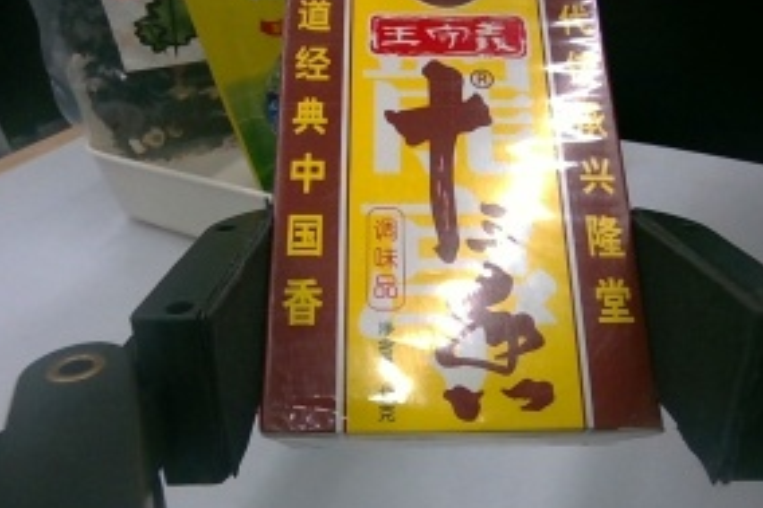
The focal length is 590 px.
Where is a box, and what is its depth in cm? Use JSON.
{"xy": [455, 310], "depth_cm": 8.2}
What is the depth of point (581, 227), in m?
0.087
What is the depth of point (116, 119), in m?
0.320
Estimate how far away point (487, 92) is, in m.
0.094
